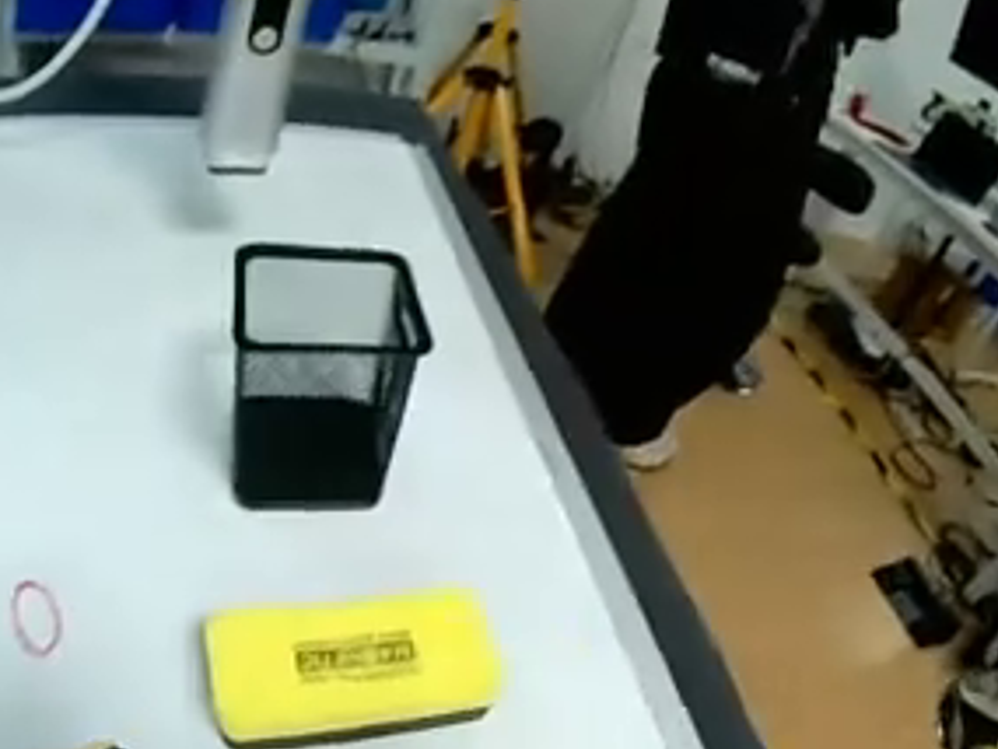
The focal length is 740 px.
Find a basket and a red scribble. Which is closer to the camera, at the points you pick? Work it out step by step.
Basket: at (330, 376), depth ~ 28.0 cm
Red scribble: at (33, 617), depth ~ 24.1 cm
Depths: 24.1 < 28.0
Closer: red scribble
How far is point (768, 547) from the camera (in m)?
1.653
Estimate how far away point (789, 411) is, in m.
2.120
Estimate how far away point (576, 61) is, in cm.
250.4
